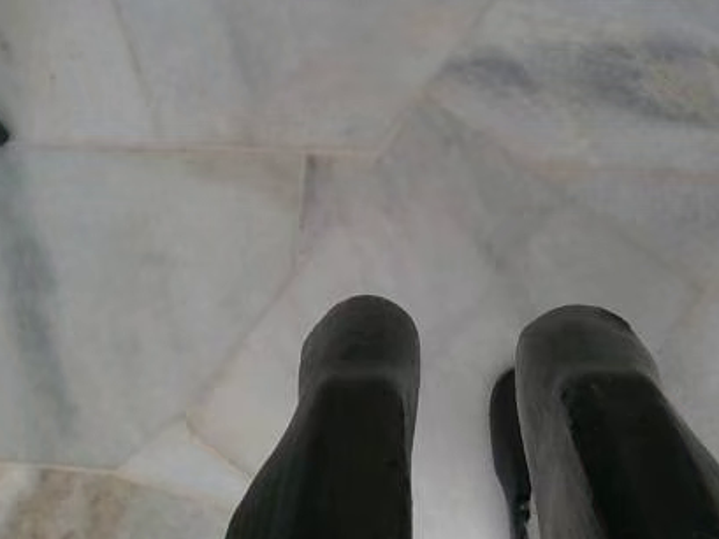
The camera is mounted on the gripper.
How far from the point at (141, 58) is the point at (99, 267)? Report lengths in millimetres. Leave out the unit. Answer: 200
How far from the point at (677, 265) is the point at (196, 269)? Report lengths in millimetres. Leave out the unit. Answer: 433
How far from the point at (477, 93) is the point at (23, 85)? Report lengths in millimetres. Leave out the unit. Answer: 430
